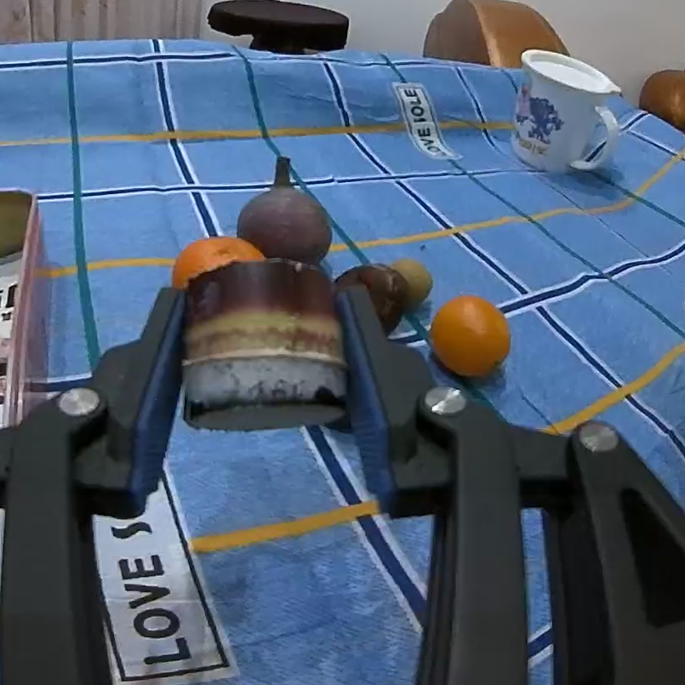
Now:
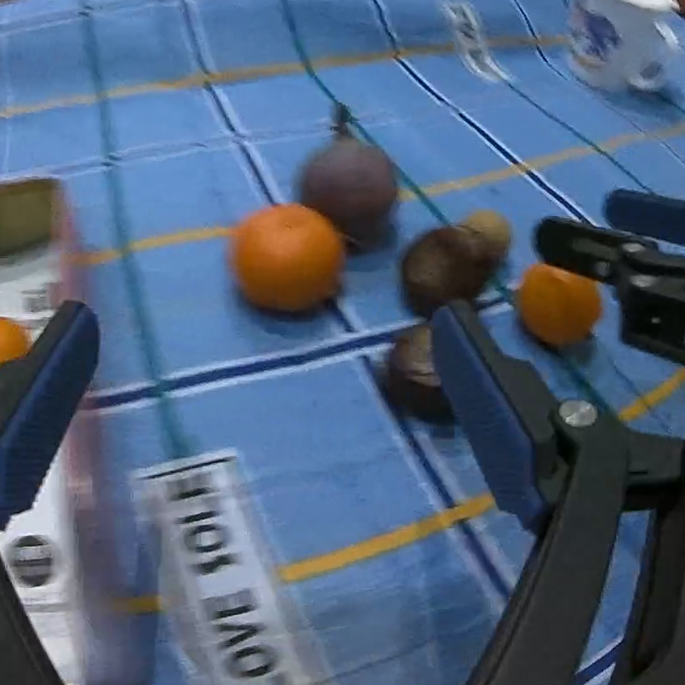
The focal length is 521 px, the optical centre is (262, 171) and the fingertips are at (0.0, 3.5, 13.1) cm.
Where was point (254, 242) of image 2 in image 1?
[189, 263]
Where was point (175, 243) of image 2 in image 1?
[127, 267]
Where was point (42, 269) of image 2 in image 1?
[10, 273]
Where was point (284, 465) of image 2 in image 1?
[200, 453]
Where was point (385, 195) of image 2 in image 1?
[317, 238]
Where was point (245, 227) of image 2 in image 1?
[187, 251]
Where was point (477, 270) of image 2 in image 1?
[392, 302]
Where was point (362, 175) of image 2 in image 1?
[294, 216]
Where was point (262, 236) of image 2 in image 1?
[197, 259]
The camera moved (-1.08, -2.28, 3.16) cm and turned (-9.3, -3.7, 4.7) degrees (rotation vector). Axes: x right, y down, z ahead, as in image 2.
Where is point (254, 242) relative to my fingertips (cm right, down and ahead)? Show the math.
Same point in image 1: (189, 263)
Lens distortion: small
Without the rotation = (189, 263) rotated by (9.3, 3.7, -4.7) degrees = (228, 181)
Parallax in y = 181 − 242 = -61 px
Pixels from centre = 181 − 171 = 10 px
Depth = (focal length × move down − pixels from centre × move ahead) ÷ parallax = (521 × (-2.28) − 10 × 3.16) ÷ (-61) = (-1187.88 − 31.6) ÷ (-61) = -1219.48 ÷ (-61) = 20.0 cm
Right of the camera = (x − centre x) × depth ÷ focal length = (254 − 262) × 20.0 ÷ 521 = -0.3 cm
Down from the camera = (y − centre y) × depth ÷ focal length = (242 − 171) × 20.0 ÷ 521 = 2.7 cm
From the fingertips = (right, down, depth) − fingertips = (-0.3, 2.7, 20.0) − (0.0, 3.5, 13.1) = (-0.3, -0.8, 6.9) cm
Between the fingers? no
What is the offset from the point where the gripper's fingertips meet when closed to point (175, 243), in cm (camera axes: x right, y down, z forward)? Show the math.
Same point in image 1: (127, 267)
Lens distortion: small
Without the rotation = (127, 267) rotated by (9.3, 3.7, -4.7) degrees = (169, 190)
Parallax in y = 190 − 243 = -53 px
Pixels from centre = 190 − 171 = 19 px
Depth = (focal length × move down − pixels from centre × move ahead) ÷ parallax = (521 × (-2.28) − 19 × 3.16) ÷ (-53) = (-1187.88 − 60.04) ÷ (-53) = -1247.92 ÷ (-53) = 23.5 cm
Right of the camera = (x − centre x) × depth ÷ focal length = (175 − 262) × 23.5 ÷ 521 = -3.9 cm
Down from the camera = (y − centre y) × depth ÷ focal length = (243 − 171) × 23.5 ÷ 521 = 3.2 cm
From the fingertips = (right, down, depth) − fingertips = (-3.9, 3.2, 23.5) − (0.0, 3.5, 13.1) = (-3.9, -0.3, 10.4) cm
Between the fingers? no
